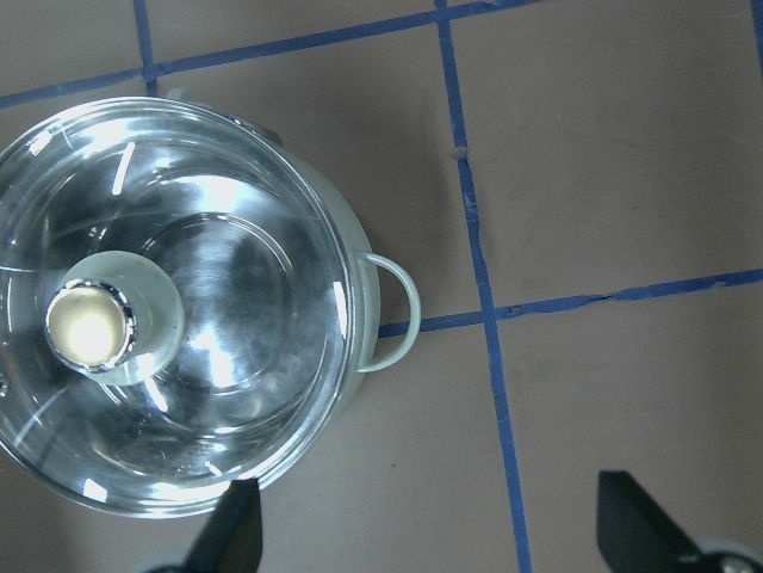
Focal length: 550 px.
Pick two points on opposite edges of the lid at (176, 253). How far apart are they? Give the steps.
Actual span ~ 24.1 cm
Edges: (176, 103), (176, 513)
Apparent span = 513 - 103 = 410 px
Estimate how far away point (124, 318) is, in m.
0.26
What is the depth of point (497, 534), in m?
0.44
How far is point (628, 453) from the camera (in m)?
0.43
